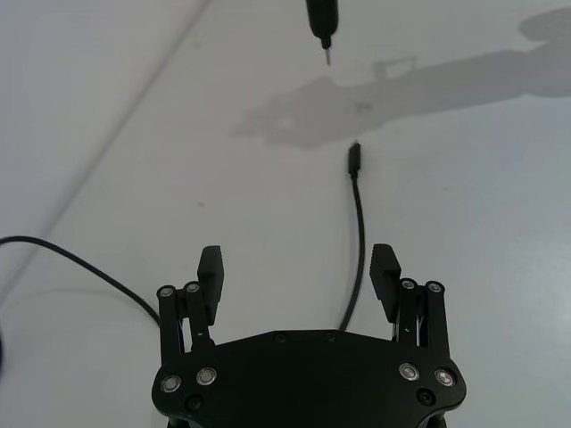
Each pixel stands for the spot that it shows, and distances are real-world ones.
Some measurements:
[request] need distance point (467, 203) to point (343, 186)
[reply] 98 mm
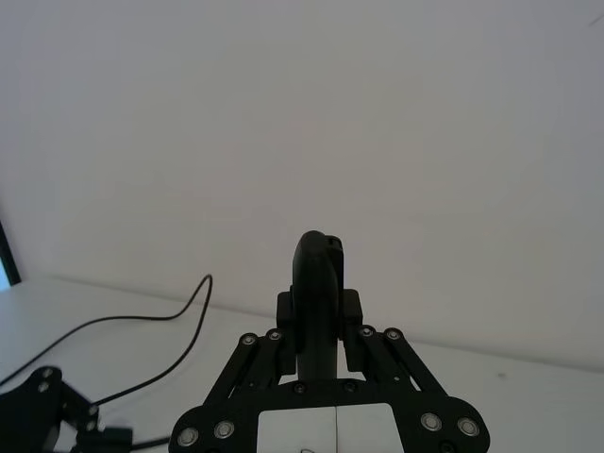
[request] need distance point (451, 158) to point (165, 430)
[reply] 411 mm
